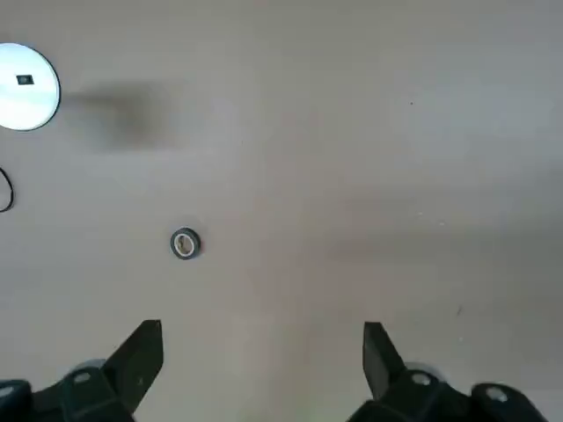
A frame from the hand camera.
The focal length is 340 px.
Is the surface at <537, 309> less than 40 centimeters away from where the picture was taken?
No.

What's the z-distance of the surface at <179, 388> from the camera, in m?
0.664 meters.

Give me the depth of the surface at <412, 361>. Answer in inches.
25.9 inches.

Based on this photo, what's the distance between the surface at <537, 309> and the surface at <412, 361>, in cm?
25.6 centimeters.

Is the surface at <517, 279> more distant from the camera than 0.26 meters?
Yes.

